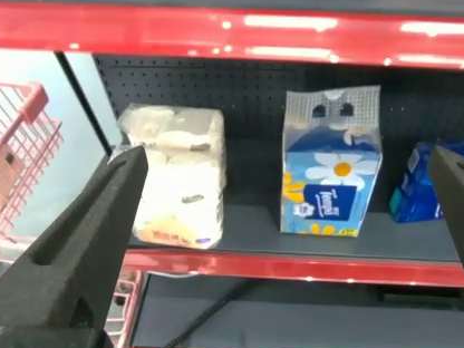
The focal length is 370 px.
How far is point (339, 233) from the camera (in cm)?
62.7
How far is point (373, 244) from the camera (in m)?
0.630
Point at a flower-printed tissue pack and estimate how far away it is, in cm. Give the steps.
Location: (331, 131)
Edges: (283, 159), (380, 161)
Apparent size = √((380 − 283)² + (161 − 159)²) = 97 px
Actual size ≈ 13.2 cm
Depth = focal length × actual size ÷ apparent size = 370 × 13.2 ÷ 97 = 50.4 cm
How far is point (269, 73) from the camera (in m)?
0.682
